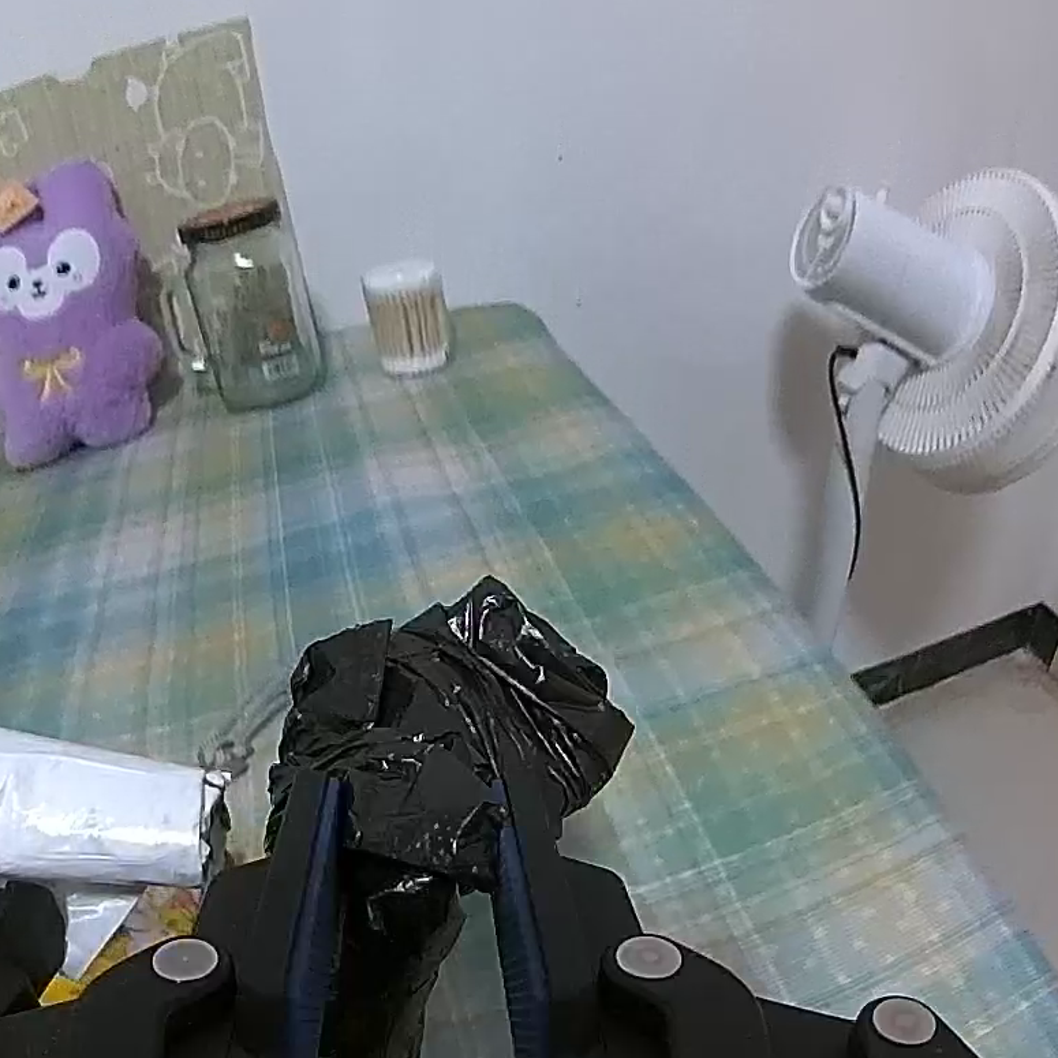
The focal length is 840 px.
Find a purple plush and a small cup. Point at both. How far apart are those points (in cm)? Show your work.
Purple plush: pixel (49, 290), depth ≈ 53.6 cm
Small cup: pixel (406, 302), depth ≈ 55.7 cm
Difference in the image plane ≈ 25.5 cm
Depth difference = 55.7 − 53.6 = 2.1 cm
Total distance = √(difference in the image plane² + depth difference²) = √(25.5² + 2.1²) = 25.6 cm
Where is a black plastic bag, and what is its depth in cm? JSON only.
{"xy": [467, 696], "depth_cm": 13.5}
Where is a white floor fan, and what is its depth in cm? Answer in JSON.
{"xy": [982, 302], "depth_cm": 52.5}
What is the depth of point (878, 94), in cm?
61.3
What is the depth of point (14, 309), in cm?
53.6
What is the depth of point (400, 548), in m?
0.412
